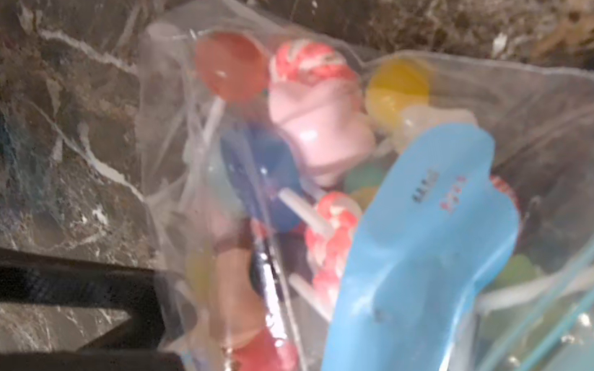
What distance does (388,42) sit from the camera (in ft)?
0.392

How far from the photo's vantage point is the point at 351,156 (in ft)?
0.323

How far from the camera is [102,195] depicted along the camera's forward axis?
0.794 ft

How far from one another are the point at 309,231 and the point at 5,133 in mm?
259

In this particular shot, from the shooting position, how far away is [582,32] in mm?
84

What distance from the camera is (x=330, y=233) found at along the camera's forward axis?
96 mm

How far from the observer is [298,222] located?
10.3 cm

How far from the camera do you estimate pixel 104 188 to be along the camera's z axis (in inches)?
9.43

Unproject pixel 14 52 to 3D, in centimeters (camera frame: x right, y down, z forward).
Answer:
(-12.5, -5.5, 28.9)

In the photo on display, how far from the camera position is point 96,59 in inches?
9.04

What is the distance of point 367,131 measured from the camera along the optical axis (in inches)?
3.92

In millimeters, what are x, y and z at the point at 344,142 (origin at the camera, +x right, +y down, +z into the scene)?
(10, -8, 100)

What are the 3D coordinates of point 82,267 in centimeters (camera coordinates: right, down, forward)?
(-5.0, 2.0, 14.2)
